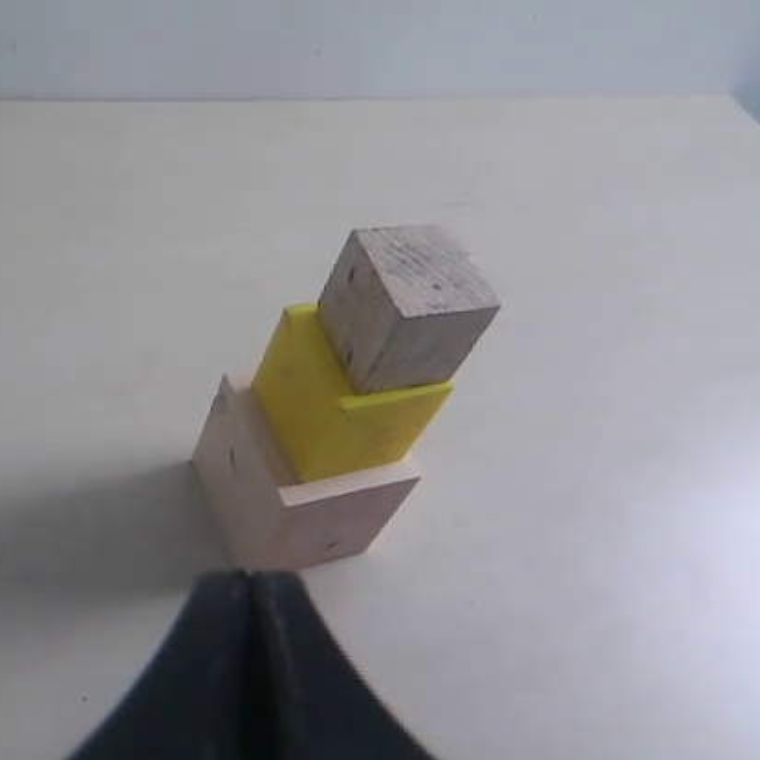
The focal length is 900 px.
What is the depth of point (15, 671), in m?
0.41
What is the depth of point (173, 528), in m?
0.48
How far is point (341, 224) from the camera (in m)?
0.69
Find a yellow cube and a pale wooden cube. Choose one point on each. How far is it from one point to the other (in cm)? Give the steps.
Yellow cube: pixel (334, 431), depth ≈ 39.4 cm
Pale wooden cube: pixel (407, 306), depth ≈ 35.0 cm
Difference across the image ≈ 5.5 cm
Depth difference = 39.4 - 35.0 = 4.4 cm
Distance = sqrt(difference across the image^2 + depth difference^2) = sqrt(5.5^2 + 4.4^2) = 7.0 cm
